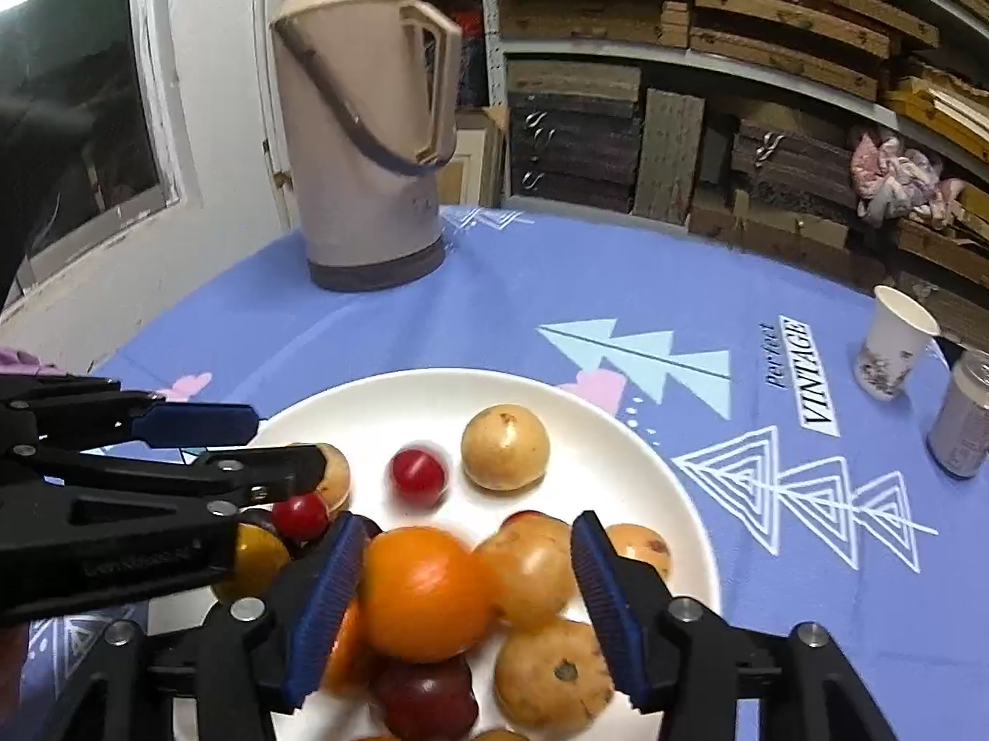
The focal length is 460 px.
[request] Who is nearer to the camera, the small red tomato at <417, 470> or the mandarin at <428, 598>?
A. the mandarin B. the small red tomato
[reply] A
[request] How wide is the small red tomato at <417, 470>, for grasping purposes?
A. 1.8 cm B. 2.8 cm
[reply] B
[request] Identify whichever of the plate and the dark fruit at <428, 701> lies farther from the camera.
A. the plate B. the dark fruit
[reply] A
